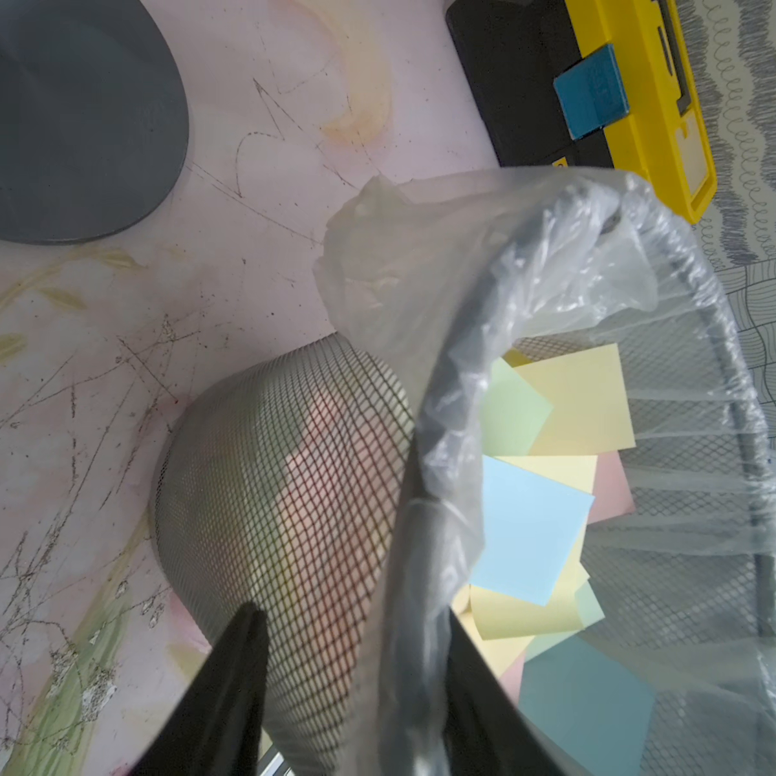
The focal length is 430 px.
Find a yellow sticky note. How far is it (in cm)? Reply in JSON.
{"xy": [580, 383], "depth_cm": 21.0}
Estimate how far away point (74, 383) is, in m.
0.270
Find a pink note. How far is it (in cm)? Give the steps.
Position in the image: (615, 502)
Opposite edges: (597, 462), (612, 517)
Apparent span = √((612 − 597)² + (517 − 462)²) = 57 px
Physical span ≈ 3.0 cm
Distance from the camera = focal length × physical span ÷ apparent span = 430 × 3.0 ÷ 57 = 22.6 cm
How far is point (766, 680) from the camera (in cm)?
18.1
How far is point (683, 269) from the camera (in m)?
0.163
